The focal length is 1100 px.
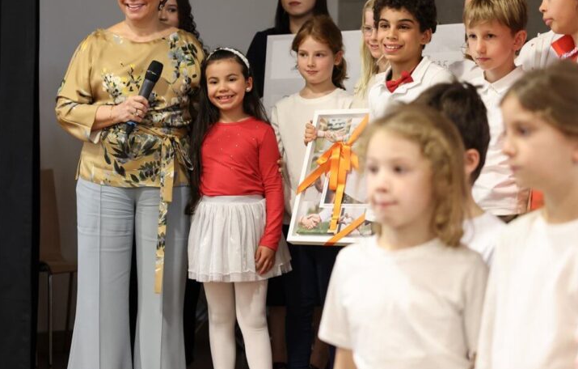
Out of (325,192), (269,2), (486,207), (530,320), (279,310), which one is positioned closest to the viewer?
(530,320)

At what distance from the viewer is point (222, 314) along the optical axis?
13.5ft

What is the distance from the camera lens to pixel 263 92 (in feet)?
15.9

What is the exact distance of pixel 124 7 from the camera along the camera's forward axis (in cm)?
411

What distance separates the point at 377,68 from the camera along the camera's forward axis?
415cm

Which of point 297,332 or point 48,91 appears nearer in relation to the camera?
point 297,332

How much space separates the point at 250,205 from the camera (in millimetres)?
4071

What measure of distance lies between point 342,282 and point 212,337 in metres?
2.17

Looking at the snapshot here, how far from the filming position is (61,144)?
19.8 ft

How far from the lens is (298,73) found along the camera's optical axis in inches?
185

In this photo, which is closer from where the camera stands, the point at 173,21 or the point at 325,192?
the point at 325,192

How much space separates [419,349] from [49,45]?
435cm

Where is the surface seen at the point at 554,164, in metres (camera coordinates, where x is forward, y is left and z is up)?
(1.80, -0.44, 0.03)

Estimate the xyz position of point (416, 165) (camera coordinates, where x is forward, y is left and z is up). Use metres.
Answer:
(1.95, -0.23, 0.03)

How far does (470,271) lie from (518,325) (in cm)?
17

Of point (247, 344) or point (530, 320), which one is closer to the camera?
point (530, 320)

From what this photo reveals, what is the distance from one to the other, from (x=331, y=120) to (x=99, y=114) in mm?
866

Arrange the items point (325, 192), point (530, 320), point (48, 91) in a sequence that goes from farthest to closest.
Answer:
1. point (48, 91)
2. point (325, 192)
3. point (530, 320)

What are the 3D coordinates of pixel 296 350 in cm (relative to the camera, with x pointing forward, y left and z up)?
(424, -3, -64)

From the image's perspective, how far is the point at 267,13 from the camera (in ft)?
23.1

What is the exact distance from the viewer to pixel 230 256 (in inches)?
157

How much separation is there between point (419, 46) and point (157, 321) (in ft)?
4.75

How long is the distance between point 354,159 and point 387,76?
0.99 feet
